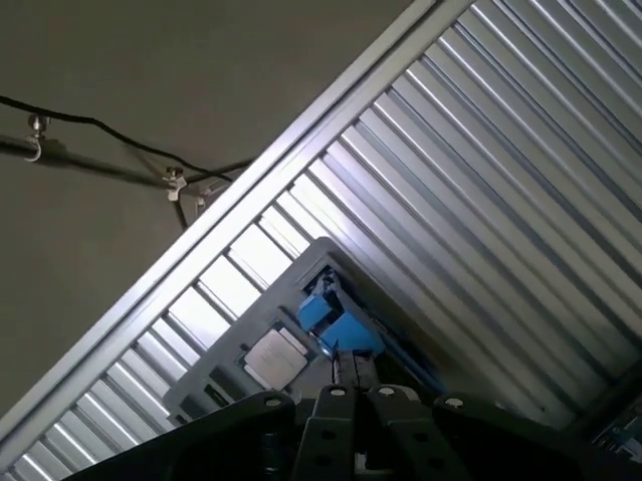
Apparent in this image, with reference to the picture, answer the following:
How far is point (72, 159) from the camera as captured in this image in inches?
19.15

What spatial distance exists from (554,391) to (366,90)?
313mm

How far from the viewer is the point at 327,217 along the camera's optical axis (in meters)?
0.346

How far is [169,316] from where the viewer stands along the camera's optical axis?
1.150ft

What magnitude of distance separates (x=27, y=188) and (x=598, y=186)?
138.6 centimetres

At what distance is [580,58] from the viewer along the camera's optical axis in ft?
1.115

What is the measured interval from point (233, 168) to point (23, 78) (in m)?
0.719

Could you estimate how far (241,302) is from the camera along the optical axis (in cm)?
34.7

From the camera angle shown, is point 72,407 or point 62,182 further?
point 62,182

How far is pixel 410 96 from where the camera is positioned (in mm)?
343

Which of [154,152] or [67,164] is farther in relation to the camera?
[154,152]

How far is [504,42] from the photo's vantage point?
34.1 cm

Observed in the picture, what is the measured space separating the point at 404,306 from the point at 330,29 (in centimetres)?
105.0

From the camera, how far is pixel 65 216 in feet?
3.823

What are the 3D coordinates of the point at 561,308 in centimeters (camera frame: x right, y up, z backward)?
(21.2, -6.0, -34.3)

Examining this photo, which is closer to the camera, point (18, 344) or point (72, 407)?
point (72, 407)

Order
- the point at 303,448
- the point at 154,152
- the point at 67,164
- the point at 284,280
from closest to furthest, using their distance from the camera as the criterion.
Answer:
the point at 303,448
the point at 284,280
the point at 67,164
the point at 154,152

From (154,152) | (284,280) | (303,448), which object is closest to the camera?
(303,448)

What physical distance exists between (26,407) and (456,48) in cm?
49.9

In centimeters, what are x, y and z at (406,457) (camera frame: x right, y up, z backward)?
(1.7, -4.4, -7.9)

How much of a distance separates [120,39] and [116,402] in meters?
1.152

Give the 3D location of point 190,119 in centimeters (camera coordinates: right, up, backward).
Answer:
(-38.2, 35.3, -115.2)

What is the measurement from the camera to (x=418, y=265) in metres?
0.345
